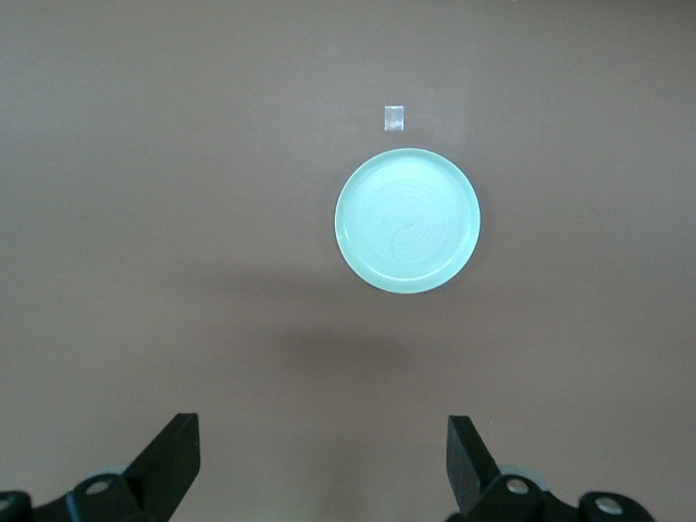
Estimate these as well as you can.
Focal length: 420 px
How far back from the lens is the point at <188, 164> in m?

0.551 m

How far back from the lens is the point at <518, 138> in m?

0.530 m

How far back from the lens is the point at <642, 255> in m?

0.550 m

